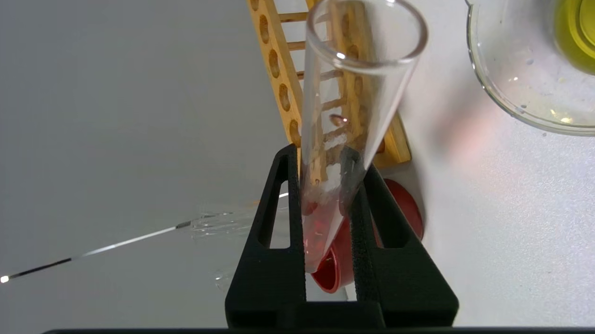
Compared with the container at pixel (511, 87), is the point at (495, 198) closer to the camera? No
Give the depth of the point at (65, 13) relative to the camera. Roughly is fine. 38 cm
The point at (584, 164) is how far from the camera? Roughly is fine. 15 cm
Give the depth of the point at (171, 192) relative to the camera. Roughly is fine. 40 cm
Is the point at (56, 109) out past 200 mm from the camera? Yes
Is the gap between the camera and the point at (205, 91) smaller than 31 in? Yes
